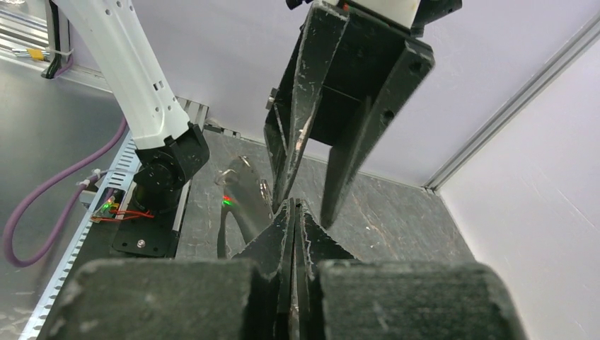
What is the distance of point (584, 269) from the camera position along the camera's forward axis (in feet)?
1.947

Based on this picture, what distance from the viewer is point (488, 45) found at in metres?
0.680

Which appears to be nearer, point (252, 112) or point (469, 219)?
point (252, 112)

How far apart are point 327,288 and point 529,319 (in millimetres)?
846

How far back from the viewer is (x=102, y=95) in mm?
605

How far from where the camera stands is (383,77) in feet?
0.644

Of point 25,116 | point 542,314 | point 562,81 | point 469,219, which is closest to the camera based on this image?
point 25,116

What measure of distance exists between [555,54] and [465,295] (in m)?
0.932

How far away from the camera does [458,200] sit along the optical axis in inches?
35.09

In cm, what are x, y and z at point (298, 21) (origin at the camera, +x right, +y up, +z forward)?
(-0.1, 30.1, 61.6)

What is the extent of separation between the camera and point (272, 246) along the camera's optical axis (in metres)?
0.088

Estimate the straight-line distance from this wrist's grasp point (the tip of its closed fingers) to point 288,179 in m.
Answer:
0.035

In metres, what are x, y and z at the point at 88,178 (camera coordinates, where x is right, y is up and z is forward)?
(-0.321, -0.012, 0.463)

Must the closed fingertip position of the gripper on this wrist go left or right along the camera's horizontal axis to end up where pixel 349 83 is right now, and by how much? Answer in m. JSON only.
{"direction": "right", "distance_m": 0.035}

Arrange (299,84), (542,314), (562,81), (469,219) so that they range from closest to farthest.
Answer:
(299,84) → (542,314) → (562,81) → (469,219)

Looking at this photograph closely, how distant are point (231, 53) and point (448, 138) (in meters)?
0.624

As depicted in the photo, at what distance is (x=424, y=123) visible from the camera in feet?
2.691

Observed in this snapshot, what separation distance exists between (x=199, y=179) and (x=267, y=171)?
155 mm

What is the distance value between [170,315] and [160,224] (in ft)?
1.564

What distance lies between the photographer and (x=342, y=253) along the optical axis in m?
0.084

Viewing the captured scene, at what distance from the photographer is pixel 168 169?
0.391 metres

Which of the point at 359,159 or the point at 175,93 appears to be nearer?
the point at 359,159

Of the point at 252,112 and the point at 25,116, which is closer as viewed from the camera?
the point at 25,116

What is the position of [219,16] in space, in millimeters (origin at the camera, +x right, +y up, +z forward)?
(-155, 303, 598)

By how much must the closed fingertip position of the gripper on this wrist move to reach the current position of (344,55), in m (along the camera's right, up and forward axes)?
(0.030, 0.088, 0.040)

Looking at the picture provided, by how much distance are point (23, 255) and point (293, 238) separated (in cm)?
43.0

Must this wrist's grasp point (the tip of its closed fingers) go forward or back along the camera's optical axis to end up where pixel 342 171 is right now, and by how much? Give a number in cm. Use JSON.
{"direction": "forward", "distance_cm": 4.7}
